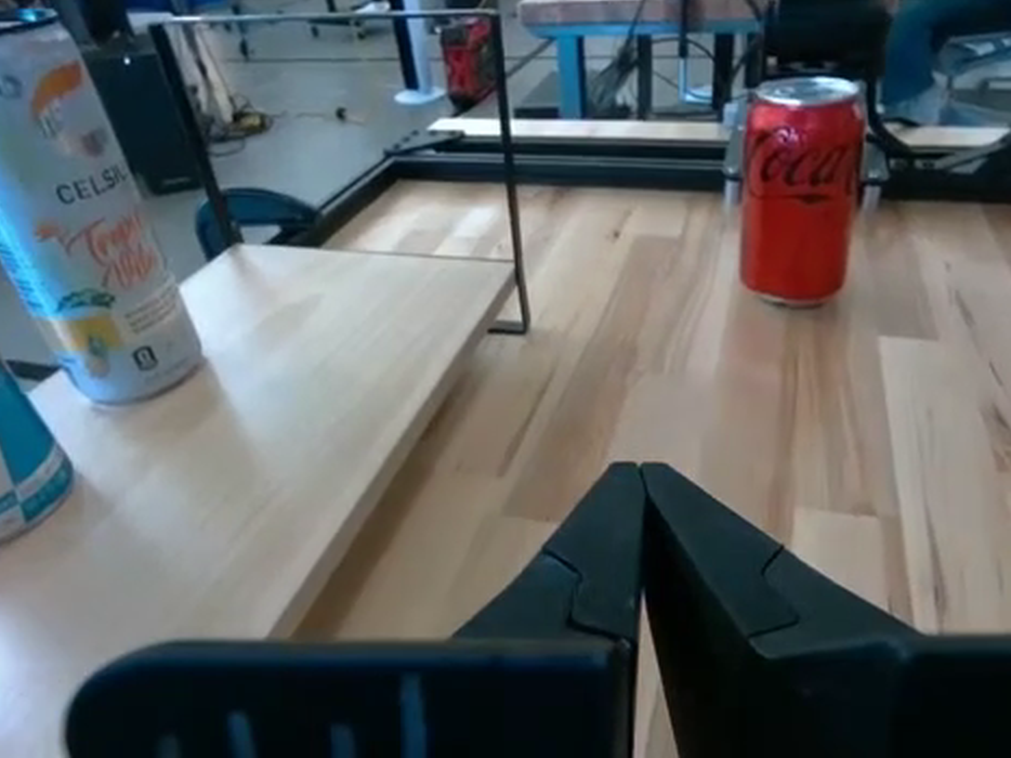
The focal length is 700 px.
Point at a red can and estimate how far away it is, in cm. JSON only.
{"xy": [802, 137], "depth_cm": 36.9}
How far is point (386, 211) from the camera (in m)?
0.605
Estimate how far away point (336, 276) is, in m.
0.410
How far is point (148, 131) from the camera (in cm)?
311.6
